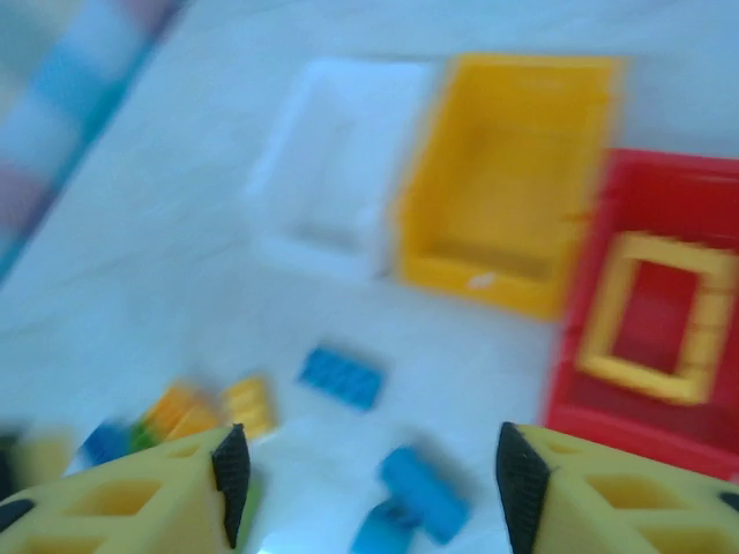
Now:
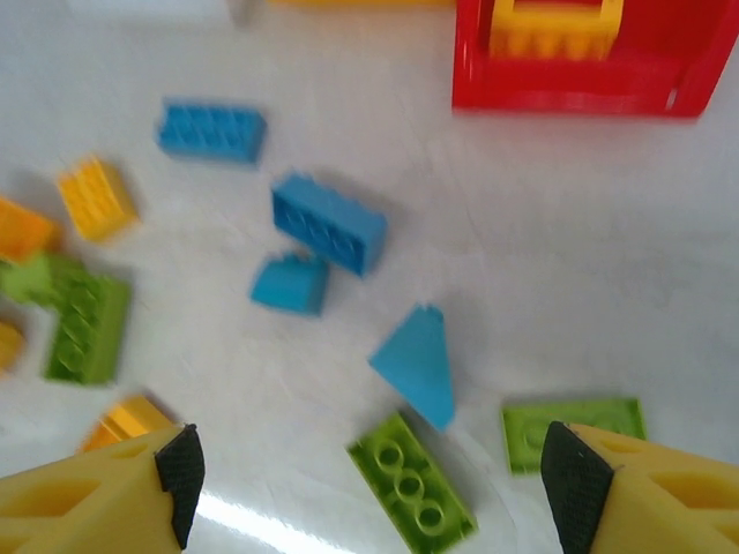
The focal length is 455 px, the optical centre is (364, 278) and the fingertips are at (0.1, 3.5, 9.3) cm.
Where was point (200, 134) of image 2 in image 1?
[333, 378]
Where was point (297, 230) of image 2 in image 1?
[396, 490]
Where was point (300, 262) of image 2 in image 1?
[394, 522]
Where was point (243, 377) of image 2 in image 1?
out of view
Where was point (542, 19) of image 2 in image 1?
[627, 372]
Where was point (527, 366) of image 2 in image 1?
out of view
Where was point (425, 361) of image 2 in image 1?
out of view
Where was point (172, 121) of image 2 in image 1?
[315, 364]
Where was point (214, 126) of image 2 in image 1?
[345, 374]
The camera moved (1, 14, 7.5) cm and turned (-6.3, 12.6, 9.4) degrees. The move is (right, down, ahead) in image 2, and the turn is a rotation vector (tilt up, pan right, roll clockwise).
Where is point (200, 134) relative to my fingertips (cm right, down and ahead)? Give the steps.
Match in image 1: (333, 378)
Lens distortion: small
Without the rotation = (333, 378) rotated by (6.3, -12.6, -9.4) degrees = (244, 341)
Parallax in y = 341 − 134 = 207 px
Pixels from centre = 341 − 278 = 63 px
Depth = (focal length × move down − pixels from centre × move ahead) ÷ parallax = (455 × 14 − 63 × 7.5) ÷ 207 = (6370 − 472.5) ÷ 207 = 5897.5 ÷ 207 = 28.5 cm
Right of the camera = (x − centre x) × depth ÷ focal length = (200 − 364) × 28.5 ÷ 455 = -10.3 cm
Down from the camera = (y − centre y) × depth ÷ focal length = (134 − 278) × 28.5 ÷ 455 = -9.0 cm
Offset = (right, down, depth) − fingertips = (-10.3, -9.0, 28.5) − (0.1, 3.5, 9.3) = (-10.4, -12.5, 19.2) cm
Would closing now pinch that exact spot? no
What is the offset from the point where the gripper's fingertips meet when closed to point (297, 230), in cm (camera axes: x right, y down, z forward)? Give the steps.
Match in image 1: (396, 490)
Lens distortion: small
Without the rotation = (396, 490) rotated by (6.3, -12.6, -9.4) degrees = (326, 432)
Parallax in y = 432 − 230 = 202 px
Pixels from centre = 432 − 278 = 154 px
Depth = (focal length × move down − pixels from centre × move ahead) ÷ parallax = (455 × 14 − 154 × 7.5) ÷ 202 = (6370 − 1155) ÷ 202 = 5215 ÷ 202 = 25.8 cm
Right of the camera = (x − centre x) × depth ÷ focal length = (297 − 364) × 25.8 ÷ 455 = -3.8 cm
Down from the camera = (y − centre y) × depth ÷ focal length = (230 − 278) × 25.8 ÷ 455 = -2.7 cm
Offset = (right, down, depth) − fingertips = (-3.8, -2.7, 25.8) − (0.1, 3.5, 9.3) = (-3.9, -6.2, 16.5) cm
Would closing now pinch that exact spot? no
